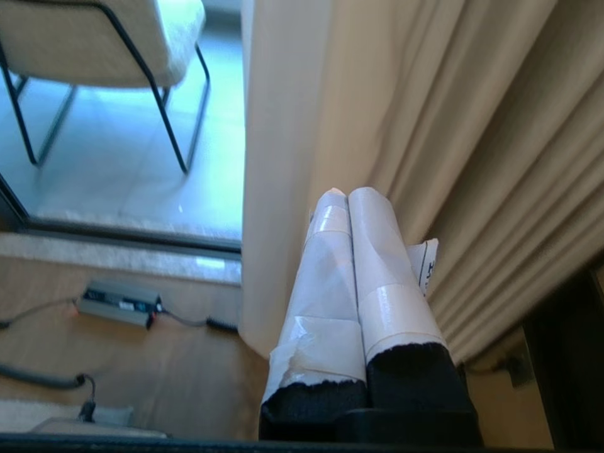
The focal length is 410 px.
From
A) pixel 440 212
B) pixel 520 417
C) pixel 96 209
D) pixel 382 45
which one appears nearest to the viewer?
pixel 382 45

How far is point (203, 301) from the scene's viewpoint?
1.294 metres

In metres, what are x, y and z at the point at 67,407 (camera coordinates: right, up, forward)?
(-0.626, -0.484, 1.087)

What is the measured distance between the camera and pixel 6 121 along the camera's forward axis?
1688 millimetres

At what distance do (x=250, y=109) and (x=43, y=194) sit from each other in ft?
4.164

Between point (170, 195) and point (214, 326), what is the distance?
0.566m

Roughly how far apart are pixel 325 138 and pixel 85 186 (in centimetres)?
130.3

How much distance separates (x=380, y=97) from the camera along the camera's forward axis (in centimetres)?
48.8

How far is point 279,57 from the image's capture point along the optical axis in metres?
0.511

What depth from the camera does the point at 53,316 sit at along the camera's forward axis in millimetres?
1215

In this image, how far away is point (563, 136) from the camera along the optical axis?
0.519 m

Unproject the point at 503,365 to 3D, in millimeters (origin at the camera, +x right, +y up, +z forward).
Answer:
(559, -386, 1082)

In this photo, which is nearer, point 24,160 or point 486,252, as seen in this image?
point 486,252

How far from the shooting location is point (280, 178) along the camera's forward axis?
0.619 m

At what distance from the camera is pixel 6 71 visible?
1.269 meters

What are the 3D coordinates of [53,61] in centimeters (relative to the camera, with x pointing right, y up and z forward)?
(-75.1, 50.1, 124.3)

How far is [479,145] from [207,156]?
1.275 m

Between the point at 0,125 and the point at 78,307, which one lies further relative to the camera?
the point at 0,125

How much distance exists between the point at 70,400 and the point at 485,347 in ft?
3.814

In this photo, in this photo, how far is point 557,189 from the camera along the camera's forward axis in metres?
0.575

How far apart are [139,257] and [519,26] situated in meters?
1.240

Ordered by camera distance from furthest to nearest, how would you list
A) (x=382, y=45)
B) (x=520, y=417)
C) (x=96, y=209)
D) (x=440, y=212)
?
(x=96, y=209), (x=520, y=417), (x=440, y=212), (x=382, y=45)

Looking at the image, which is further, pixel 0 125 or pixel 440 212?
pixel 0 125
